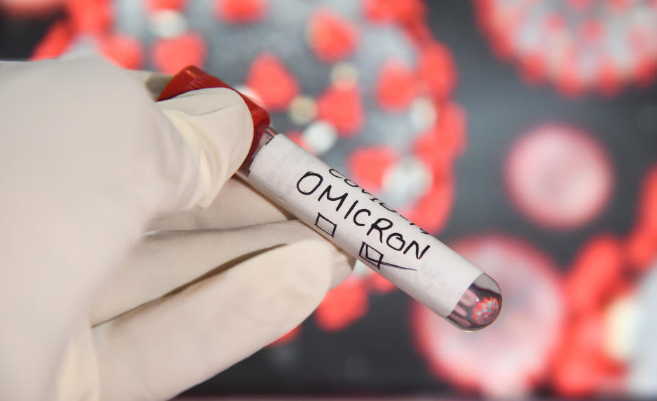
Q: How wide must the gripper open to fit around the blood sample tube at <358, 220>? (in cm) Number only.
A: 1.3
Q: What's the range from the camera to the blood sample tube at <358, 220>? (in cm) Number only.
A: 10.9
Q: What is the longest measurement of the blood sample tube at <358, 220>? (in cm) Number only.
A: 8.8
